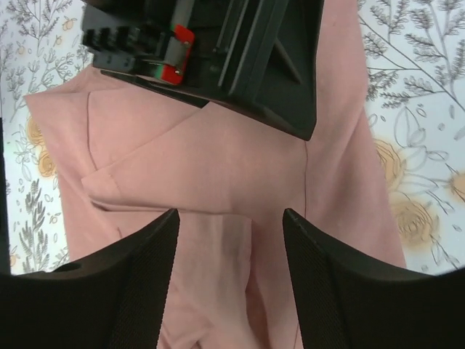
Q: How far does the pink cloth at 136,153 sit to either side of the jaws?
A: It comes to 8.1 cm to the left.
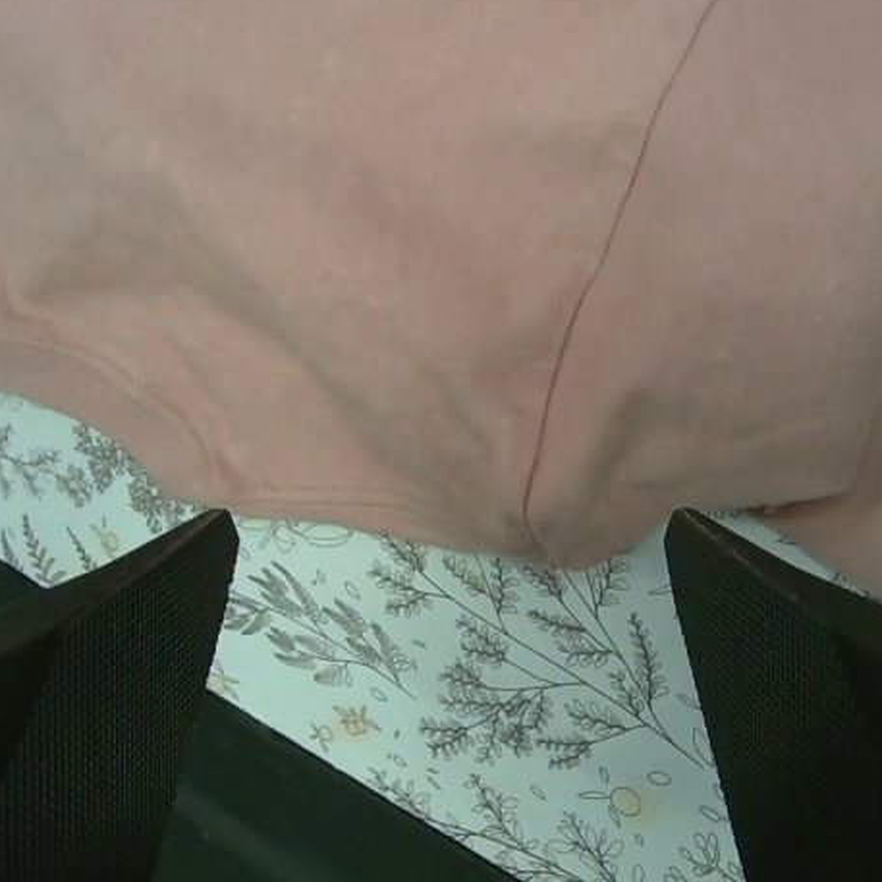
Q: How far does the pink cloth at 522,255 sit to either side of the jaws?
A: It comes to 1.9 cm to the right.
